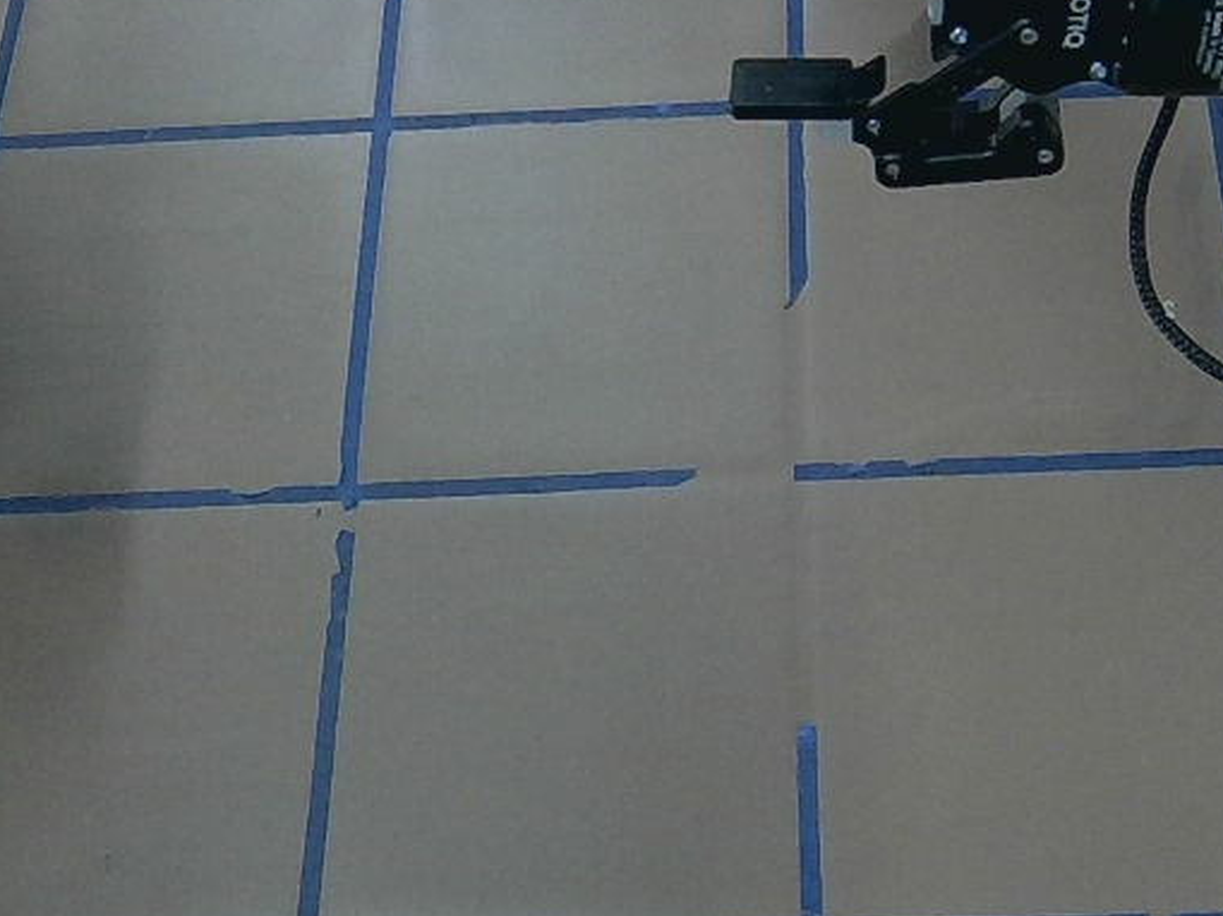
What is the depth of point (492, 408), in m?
0.91
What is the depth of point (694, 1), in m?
1.02
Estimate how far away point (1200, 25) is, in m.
0.45
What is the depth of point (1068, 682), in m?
0.83
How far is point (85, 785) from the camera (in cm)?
83.2
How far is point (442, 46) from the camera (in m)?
1.01
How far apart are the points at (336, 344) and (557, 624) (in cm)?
21.5
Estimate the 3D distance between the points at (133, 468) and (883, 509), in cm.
40.6
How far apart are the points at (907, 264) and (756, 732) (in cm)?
28.3
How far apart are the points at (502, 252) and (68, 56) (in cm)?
32.2
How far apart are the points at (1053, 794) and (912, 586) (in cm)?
12.8
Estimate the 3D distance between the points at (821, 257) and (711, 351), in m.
0.09
